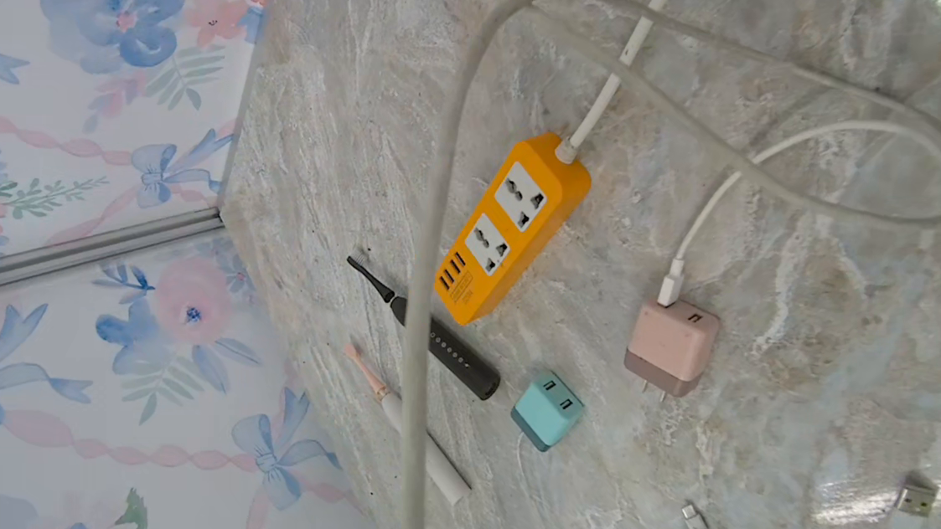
### Estimate the orange power strip's real width, not how big it looks in the image. Round it.
Looks like 0.06 metres.

### Can you see whether the black toothbrush or the orange power strip is farther from the camera?
The black toothbrush is the more distant one.

